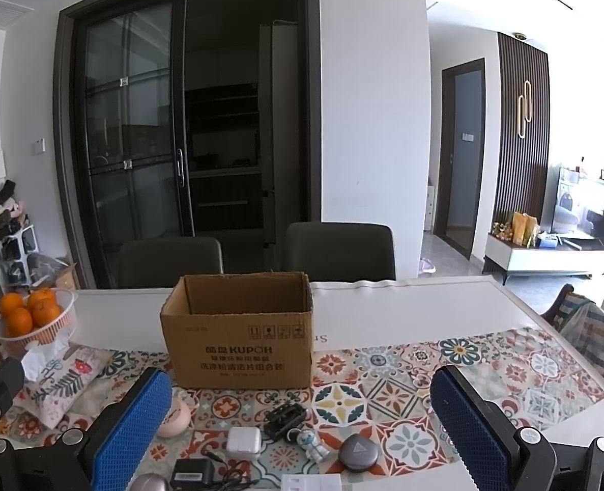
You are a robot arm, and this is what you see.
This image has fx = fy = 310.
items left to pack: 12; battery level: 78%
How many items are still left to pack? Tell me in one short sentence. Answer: There are 12 items left to pack.
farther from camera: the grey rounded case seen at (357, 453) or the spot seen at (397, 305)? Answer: the spot seen at (397, 305)
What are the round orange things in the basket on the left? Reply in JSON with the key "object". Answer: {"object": "oranges"}
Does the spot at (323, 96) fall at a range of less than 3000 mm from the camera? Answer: yes
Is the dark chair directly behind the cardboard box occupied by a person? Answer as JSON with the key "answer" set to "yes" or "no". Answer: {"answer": "no"}
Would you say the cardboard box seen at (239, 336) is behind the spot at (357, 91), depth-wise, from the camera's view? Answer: no
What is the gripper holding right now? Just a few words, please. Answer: Nothing, it's empty.
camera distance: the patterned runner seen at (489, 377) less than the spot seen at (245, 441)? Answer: no
